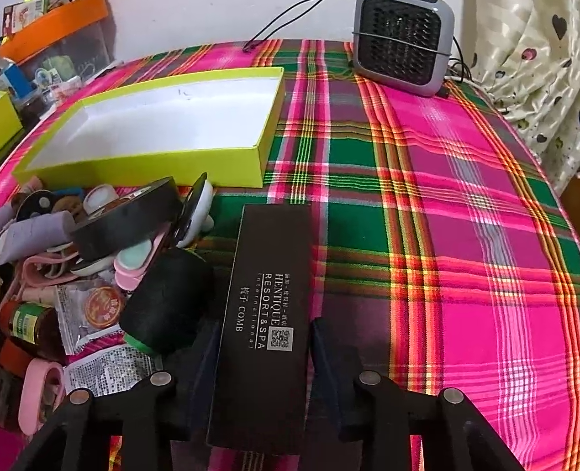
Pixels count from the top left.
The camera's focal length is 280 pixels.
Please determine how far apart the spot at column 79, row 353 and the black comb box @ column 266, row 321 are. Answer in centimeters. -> about 10.2 cm
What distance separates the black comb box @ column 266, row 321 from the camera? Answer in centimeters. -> about 11.1 cm
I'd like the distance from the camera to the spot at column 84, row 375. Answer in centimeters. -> about 10.6 cm
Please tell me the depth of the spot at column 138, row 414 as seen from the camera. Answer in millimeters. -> about 54 mm
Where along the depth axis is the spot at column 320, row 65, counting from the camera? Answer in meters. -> about 0.340 m
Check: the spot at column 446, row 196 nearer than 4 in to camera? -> nope
